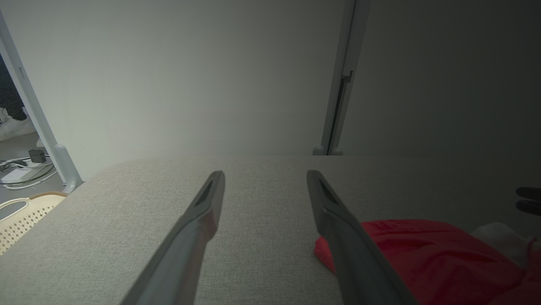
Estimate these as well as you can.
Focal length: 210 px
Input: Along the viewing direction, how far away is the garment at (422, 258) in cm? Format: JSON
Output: {"answer_cm": 18.5}
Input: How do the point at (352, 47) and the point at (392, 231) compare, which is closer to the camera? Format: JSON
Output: {"answer": "point at (392, 231)"}
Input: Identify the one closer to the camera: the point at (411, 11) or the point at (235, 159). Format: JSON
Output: {"answer": "point at (235, 159)"}
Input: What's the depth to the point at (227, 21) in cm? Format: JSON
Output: {"answer_cm": 56.8}
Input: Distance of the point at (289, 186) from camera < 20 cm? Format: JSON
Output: {"answer": false}
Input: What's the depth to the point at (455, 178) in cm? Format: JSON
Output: {"answer_cm": 36.7}
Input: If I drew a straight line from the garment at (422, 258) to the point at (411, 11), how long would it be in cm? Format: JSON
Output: {"answer_cm": 67.3}
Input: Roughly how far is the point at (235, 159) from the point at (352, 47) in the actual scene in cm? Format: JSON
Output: {"answer_cm": 49.1}
